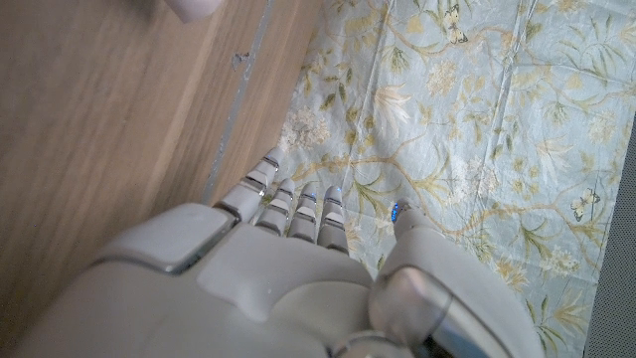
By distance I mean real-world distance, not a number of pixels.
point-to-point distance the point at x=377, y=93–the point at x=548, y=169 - 46 cm
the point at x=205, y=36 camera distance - 16 cm
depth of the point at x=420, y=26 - 51 cm
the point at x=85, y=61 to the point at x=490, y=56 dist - 72 cm
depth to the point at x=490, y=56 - 54 cm
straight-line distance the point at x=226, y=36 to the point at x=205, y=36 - 3 cm
